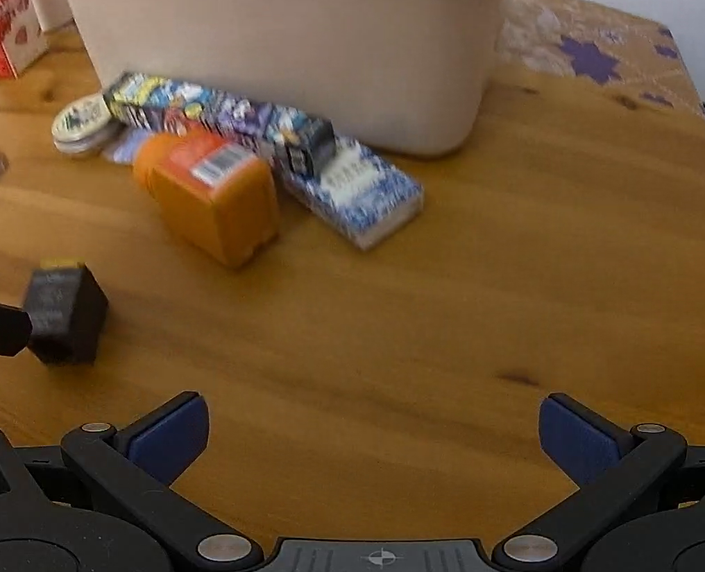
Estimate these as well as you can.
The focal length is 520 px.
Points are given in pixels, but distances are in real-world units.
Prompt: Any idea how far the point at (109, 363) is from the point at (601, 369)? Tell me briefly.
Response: Straight line: 238 mm.

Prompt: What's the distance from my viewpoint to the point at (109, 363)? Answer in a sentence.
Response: That's 235 mm.

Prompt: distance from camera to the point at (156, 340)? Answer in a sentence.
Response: It's 239 mm away.

